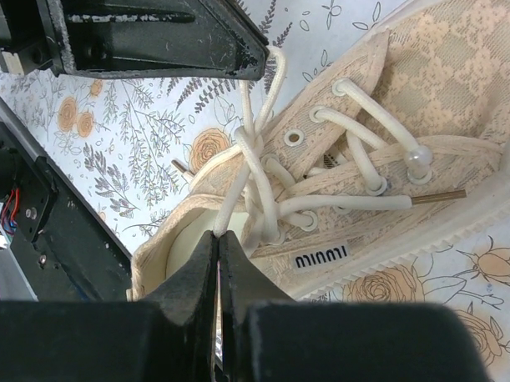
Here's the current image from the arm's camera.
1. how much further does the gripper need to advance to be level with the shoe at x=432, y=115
4.5 cm
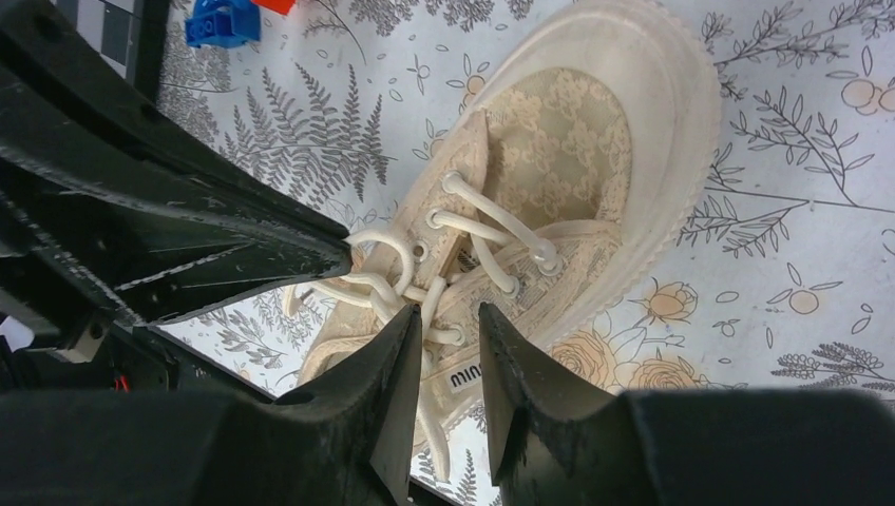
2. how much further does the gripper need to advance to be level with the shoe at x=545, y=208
5.3 cm
